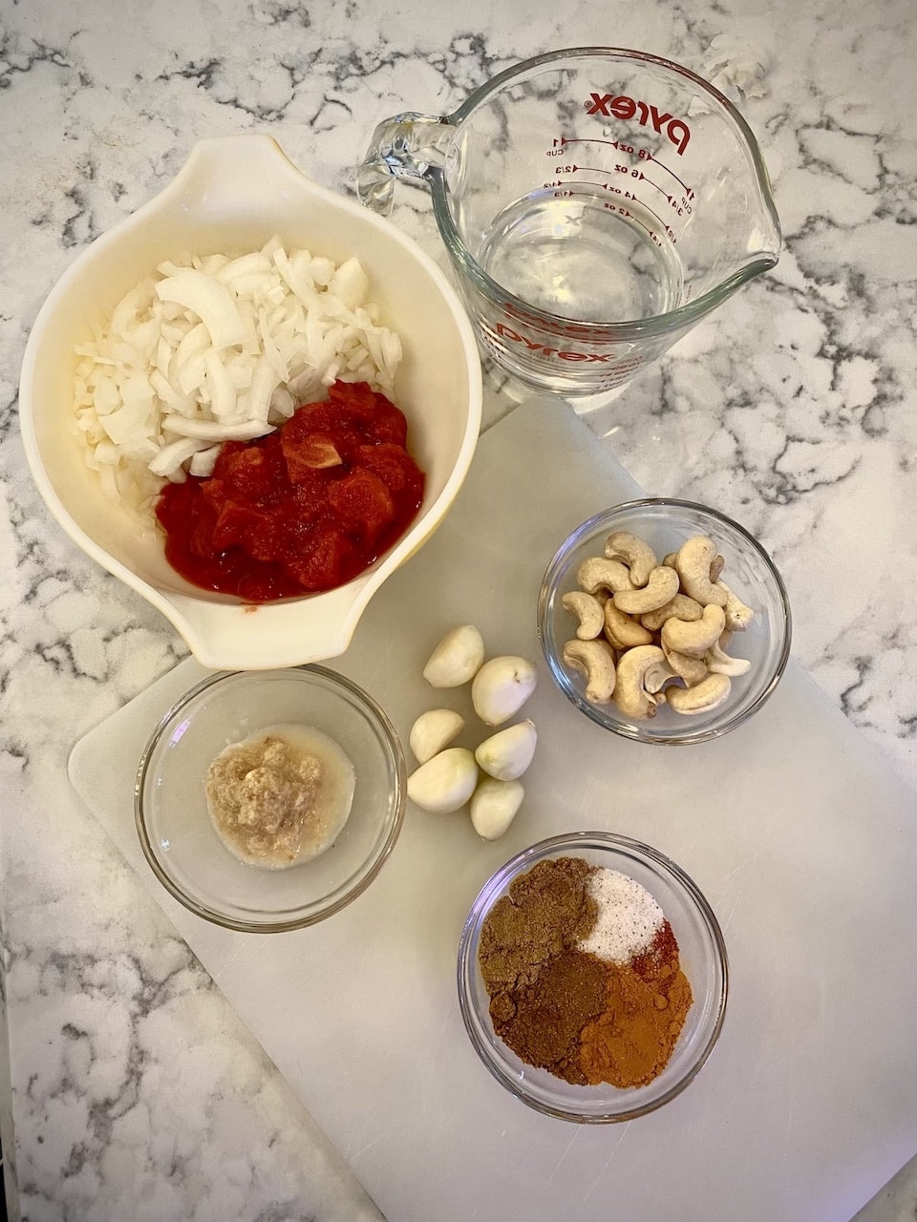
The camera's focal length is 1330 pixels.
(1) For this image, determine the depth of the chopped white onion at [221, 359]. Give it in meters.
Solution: That's 0.528 meters.
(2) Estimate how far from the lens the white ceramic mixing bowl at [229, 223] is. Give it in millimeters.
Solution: I'd estimate 534 millimeters.
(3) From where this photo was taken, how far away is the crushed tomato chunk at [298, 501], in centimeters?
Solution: About 52.5 centimeters from the camera.
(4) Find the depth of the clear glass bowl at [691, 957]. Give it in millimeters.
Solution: Estimated at 586 millimeters.
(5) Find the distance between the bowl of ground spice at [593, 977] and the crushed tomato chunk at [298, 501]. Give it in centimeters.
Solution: Close to 23.0 centimeters.
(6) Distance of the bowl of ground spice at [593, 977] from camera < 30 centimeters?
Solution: Nope
